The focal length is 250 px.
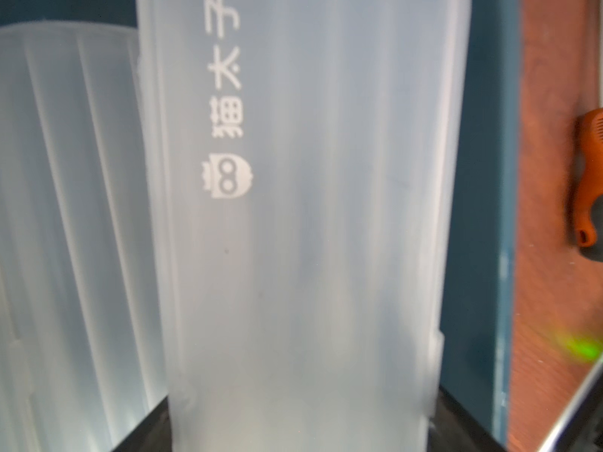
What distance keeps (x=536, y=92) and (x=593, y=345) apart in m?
0.216

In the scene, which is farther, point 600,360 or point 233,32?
point 600,360

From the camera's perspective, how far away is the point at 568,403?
0.706 feet

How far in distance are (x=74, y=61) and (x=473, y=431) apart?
0.554ft

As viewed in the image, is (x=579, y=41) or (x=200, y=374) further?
(x=579, y=41)

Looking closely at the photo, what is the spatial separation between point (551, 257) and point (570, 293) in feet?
0.138

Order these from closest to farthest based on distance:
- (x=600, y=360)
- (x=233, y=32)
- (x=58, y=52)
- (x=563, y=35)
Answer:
(x=233, y=32) → (x=58, y=52) → (x=563, y=35) → (x=600, y=360)

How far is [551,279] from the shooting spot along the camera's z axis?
7.58 inches

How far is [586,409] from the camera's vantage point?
221 mm

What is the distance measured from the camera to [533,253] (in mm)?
183

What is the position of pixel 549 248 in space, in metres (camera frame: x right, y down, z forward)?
(0.191, 0.016, 0.188)

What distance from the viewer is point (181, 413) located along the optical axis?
0.219 ft

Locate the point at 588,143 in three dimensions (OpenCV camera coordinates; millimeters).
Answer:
(208, -56, 178)

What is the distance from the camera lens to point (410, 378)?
68 mm

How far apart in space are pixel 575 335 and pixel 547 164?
144mm

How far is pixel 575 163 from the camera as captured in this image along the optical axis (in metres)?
0.186

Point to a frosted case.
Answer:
(303, 235)

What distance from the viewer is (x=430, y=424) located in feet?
0.241
